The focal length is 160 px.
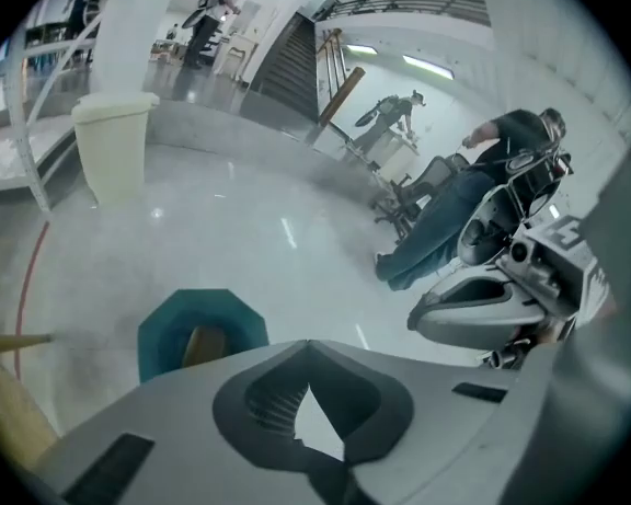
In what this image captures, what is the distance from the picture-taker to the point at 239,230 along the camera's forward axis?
73.4 centimetres

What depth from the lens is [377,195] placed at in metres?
1.989

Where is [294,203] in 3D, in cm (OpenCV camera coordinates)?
(-14.7, -34.2, 110.9)

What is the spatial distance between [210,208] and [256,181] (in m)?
0.426

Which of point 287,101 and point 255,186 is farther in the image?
point 287,101

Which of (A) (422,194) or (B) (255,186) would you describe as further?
(A) (422,194)

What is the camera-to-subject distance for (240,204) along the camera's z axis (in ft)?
2.719

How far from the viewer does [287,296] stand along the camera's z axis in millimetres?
682

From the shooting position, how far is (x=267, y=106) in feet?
4.536

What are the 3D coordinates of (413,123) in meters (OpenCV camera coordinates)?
(1.931, -2.535, 2.483)

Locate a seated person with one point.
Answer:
[454,211]

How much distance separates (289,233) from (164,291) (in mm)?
648

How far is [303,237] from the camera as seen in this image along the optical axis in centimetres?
96.1

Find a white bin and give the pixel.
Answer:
(115, 149)

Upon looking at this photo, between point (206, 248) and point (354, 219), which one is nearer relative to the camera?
point (206, 248)

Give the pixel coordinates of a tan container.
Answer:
(205,345)

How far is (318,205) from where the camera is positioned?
4.200ft

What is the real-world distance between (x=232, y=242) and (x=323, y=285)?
48.3cm

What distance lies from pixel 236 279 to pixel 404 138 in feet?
11.032

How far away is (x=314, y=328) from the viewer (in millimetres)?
665
